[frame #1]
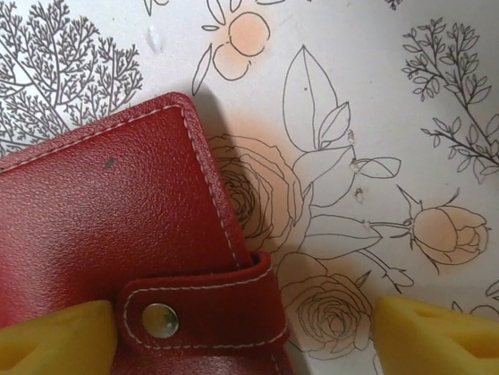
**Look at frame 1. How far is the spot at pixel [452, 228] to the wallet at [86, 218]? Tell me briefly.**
3.7 inches

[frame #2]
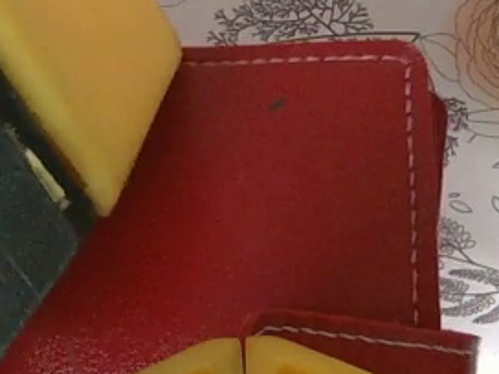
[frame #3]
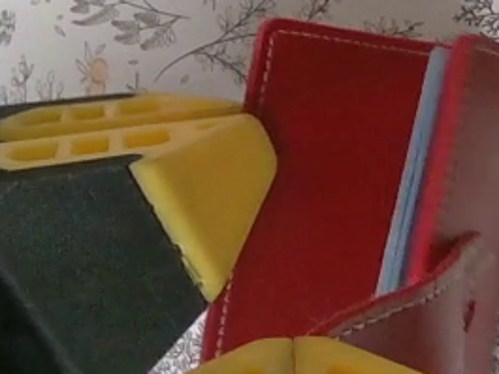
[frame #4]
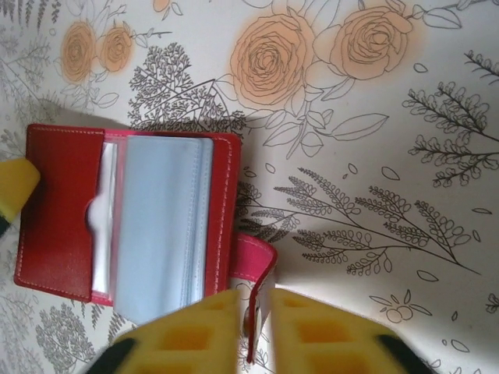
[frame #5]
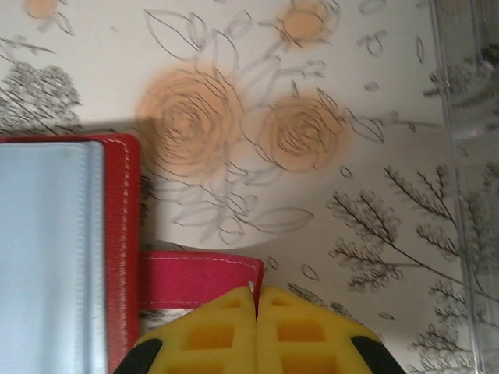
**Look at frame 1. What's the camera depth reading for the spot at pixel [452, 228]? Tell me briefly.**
It's 3.5 inches away.

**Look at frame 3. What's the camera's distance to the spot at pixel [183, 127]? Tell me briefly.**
The spot at pixel [183, 127] sits about 6.5 inches away.

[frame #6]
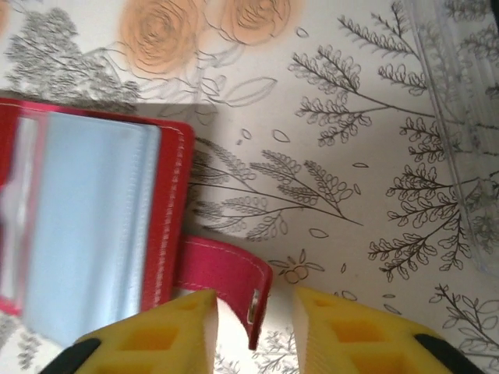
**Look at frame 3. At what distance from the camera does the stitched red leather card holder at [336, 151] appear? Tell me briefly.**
About 6.7 inches from the camera.

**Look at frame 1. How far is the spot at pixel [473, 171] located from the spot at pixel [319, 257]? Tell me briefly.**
It comes to 1.7 inches.

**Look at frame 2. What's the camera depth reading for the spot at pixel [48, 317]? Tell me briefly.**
4.3 inches.

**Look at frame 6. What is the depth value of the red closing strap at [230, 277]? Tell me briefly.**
4.4 inches from the camera.

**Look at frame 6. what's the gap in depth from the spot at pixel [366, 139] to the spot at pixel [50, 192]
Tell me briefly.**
It's 1.2 inches deeper.

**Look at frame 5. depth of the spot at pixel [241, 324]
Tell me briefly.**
Its depth is about 2.7 inches.

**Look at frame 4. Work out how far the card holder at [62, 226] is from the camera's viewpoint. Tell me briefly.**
Roughly 7.1 inches from the viewpoint.

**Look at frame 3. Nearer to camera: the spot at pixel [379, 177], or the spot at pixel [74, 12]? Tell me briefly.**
the spot at pixel [379, 177]

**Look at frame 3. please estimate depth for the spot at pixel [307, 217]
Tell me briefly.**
Estimated at 6.9 inches.

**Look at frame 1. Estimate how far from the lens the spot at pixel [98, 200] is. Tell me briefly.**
The depth is 3.4 inches.

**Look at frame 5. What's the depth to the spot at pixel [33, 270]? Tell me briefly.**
Somewhere near 4.3 inches.

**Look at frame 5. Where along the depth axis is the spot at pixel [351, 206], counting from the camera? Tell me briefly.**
Its depth is about 4.1 inches.

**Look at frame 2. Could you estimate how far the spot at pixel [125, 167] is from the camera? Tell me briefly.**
It's roughly 3.6 inches from the lens.

